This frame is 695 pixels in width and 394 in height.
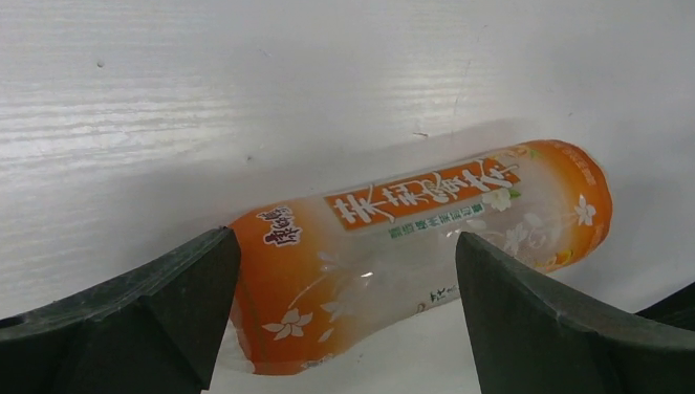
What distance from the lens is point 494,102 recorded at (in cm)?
25.5

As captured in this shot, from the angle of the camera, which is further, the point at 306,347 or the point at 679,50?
the point at 679,50

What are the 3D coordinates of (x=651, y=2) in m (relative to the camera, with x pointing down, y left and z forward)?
(-0.134, -0.209, 0.301)

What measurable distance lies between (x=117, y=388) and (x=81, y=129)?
0.440 feet

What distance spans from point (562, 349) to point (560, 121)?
23.8 centimetres

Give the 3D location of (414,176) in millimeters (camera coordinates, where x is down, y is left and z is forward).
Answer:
(-9, -29, 195)

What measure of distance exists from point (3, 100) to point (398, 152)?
0.17 meters

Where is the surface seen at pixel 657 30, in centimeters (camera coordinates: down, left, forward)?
(-11.6, -21.6, 30.5)

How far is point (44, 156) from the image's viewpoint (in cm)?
17.7

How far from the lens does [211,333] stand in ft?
0.41

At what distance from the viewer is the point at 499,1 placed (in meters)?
0.25

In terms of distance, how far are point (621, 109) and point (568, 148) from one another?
11.6cm

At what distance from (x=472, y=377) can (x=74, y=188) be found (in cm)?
22.2

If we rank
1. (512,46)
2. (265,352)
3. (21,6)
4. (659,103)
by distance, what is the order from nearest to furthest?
(265,352), (21,6), (512,46), (659,103)

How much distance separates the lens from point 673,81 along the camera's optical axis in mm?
314

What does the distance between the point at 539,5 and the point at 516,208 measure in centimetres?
14.7

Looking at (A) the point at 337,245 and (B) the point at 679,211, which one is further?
(B) the point at 679,211

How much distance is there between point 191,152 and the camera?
7.73 inches

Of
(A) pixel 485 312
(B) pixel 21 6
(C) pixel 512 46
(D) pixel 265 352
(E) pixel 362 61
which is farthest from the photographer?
(C) pixel 512 46

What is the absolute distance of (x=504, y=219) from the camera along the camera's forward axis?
186mm

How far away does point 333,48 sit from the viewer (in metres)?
0.22

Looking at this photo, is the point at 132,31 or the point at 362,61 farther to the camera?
the point at 362,61

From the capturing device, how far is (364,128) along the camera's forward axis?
22.6 centimetres
